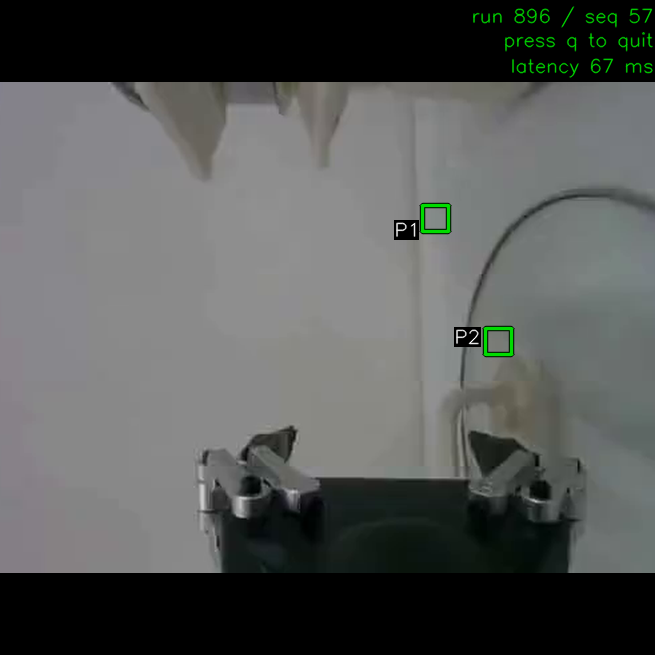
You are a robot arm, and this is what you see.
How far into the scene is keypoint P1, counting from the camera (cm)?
43cm

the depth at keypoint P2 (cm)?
31cm

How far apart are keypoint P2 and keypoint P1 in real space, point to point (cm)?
17cm

